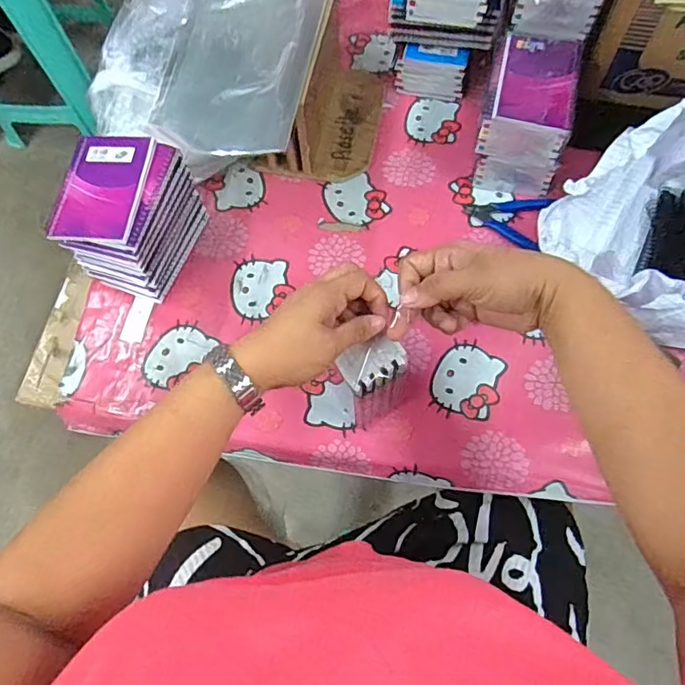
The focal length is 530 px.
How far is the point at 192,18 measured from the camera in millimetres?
632

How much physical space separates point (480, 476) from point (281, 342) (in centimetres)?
28.3

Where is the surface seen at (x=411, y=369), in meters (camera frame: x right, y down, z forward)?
(0.077, 0.030, 0.583)

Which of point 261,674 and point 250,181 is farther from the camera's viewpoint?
point 250,181

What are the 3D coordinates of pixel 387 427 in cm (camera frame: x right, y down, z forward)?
(4.8, 9.0, 56.1)

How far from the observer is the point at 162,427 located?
362 millimetres

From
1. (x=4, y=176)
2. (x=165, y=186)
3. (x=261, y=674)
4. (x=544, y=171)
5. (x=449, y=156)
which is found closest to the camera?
(x=261, y=674)

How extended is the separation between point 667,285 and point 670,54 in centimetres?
30.2

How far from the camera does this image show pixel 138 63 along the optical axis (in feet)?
2.03

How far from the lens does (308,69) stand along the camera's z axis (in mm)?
585

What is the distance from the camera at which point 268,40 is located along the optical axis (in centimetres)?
60.4

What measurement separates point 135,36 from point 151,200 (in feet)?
0.77

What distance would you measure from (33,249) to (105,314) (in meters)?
1.05

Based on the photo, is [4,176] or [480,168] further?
[4,176]

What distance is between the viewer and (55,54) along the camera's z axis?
1.43 m

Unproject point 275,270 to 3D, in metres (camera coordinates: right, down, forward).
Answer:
(-0.080, -0.086, 0.631)

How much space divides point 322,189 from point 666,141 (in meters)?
0.39

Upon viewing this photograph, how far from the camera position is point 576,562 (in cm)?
55.9

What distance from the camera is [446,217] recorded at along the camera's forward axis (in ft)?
2.13

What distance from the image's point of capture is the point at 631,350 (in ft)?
1.16

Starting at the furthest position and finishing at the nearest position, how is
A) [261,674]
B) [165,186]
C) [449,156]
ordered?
[449,156] → [165,186] → [261,674]

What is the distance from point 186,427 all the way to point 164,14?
20.94 inches
